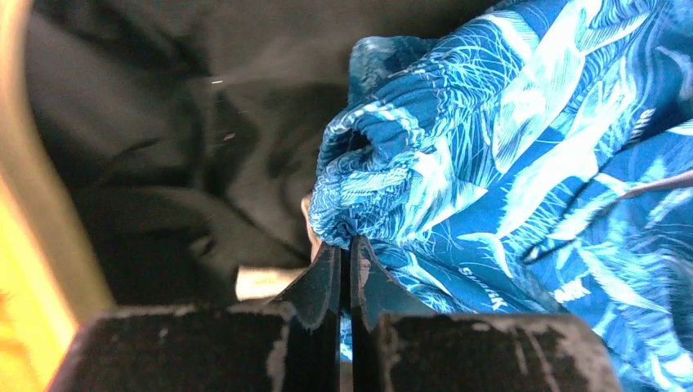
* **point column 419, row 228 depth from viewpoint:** 14.7 centimetres.
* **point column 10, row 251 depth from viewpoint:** 11.1 centimetres.
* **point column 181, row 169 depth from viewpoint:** 18.3 centimetres.
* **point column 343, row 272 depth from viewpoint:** 10.3 centimetres.
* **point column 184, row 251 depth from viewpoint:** 17.9 centimetres.
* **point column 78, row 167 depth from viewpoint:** 13.9 centimetres.
